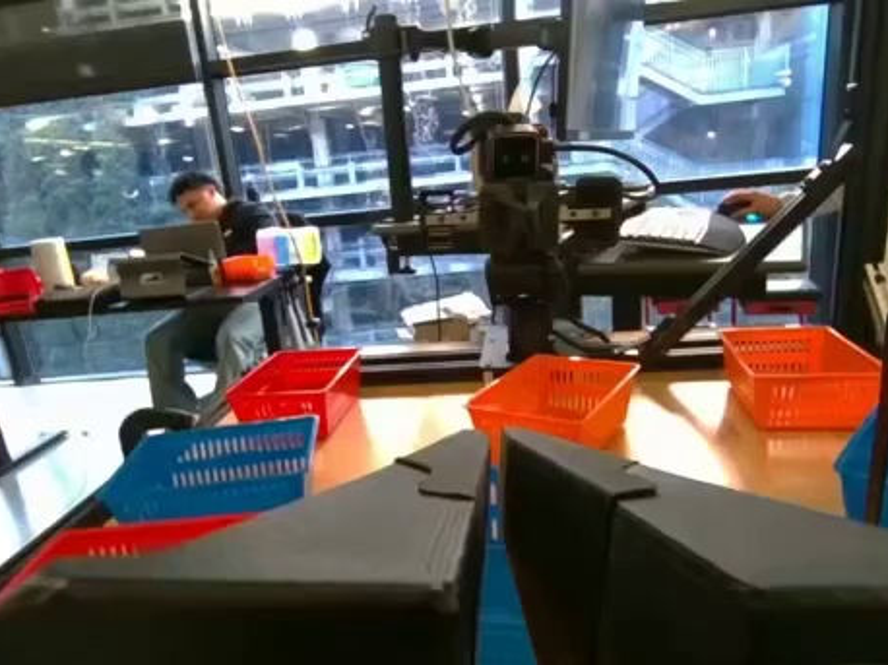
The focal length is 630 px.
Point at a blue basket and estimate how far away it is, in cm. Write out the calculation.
Location: (210, 472)
Opposite edges: (107, 484), (311, 460)
Span in the image = √((311 − 107)² + (484 − 460)²) = 205 px
Physical span ≈ 16.9 cm
Distance = focal length × physical span ÷ span in the image = 630 × 16.9 ÷ 205 = 51.9 cm
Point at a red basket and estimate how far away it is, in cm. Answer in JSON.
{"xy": [115, 541], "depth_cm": 40.7}
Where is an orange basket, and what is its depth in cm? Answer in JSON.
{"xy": [792, 396], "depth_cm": 57.9}
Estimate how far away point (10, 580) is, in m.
0.417
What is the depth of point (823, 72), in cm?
321.6
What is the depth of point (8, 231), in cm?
344.4
